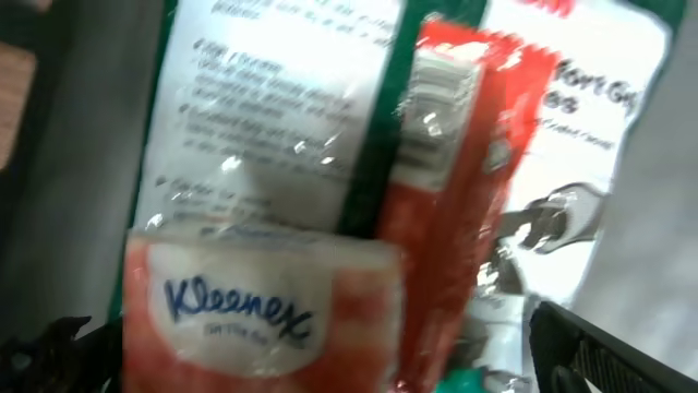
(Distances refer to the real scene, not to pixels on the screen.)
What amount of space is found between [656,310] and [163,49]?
17.7 centimetres

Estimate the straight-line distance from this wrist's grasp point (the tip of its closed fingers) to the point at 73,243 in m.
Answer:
0.08

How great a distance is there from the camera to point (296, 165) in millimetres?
87

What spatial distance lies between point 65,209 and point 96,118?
27 mm

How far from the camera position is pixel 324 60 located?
0.274 feet

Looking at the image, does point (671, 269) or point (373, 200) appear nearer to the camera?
point (373, 200)

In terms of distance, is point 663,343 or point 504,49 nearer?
point 504,49

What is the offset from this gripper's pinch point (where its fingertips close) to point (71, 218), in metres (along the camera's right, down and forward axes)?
(-0.079, -0.028, 0.005)

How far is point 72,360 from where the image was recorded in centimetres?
6.3

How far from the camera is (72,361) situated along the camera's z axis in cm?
6.3

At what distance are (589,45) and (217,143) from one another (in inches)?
3.80

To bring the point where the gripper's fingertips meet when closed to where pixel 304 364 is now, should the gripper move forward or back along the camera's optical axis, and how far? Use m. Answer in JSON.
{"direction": "back", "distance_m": 0.032}

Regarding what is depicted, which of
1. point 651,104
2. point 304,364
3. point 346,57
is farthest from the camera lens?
point 651,104

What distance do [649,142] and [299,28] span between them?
0.12 metres

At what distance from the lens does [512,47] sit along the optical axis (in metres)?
0.09

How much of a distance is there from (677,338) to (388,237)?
0.407 ft

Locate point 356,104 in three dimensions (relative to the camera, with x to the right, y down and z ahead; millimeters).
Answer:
(1, -22, 86)

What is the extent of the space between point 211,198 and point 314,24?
1.89 inches

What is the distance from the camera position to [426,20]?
0.08 meters

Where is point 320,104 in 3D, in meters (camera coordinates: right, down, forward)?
(-0.007, -0.022, 0.085)

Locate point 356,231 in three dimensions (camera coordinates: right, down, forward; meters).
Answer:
(0.001, 0.009, 0.089)

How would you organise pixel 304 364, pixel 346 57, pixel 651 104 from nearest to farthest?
1. pixel 304 364
2. pixel 346 57
3. pixel 651 104

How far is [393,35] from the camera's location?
84 millimetres

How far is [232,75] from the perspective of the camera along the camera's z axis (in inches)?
3.23

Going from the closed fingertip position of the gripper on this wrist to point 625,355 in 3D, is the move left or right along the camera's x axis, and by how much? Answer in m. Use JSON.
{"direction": "right", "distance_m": 0.053}

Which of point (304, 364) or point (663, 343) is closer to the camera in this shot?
point (304, 364)

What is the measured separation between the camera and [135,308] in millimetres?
63
